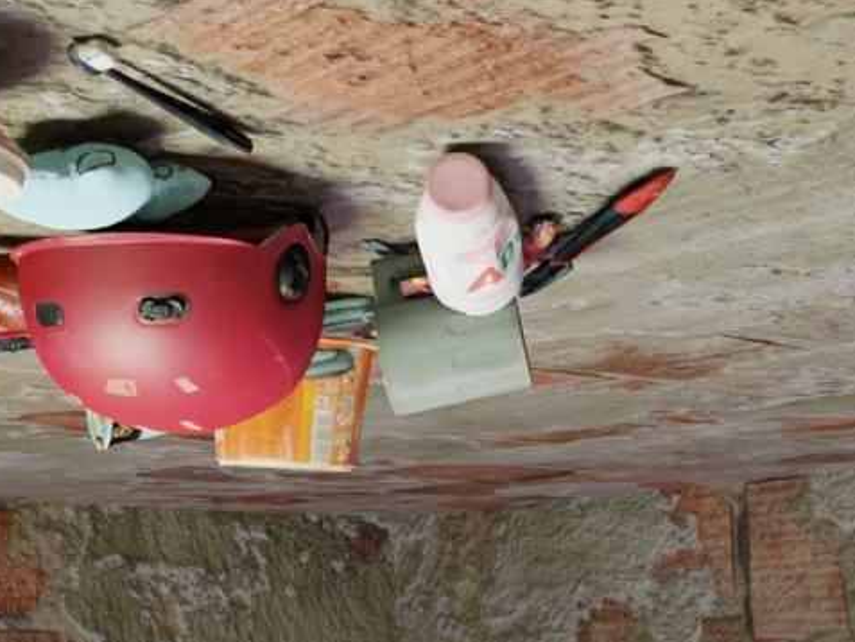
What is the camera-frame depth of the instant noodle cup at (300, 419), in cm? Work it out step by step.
Edges: (215, 433), (359, 432)
Physical size across the view ≈ 12.6 cm
Apparent size = √((359 - 215)² + (433 - 432)²) = 144 px
Focal length ≈ 1640 px
Distance = focal length · physical size / apparent size = 1640 · 12.6 / 144 = 143.5 cm
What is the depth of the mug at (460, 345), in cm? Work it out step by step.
Edges: (415, 252), (415, 413)
Physical size across the view ≈ 11.8 cm
Apparent size = 413 - 252 = 161 px
Distance = focal length · physical size / apparent size = 1640 · 11.8 / 161 = 120.2 cm
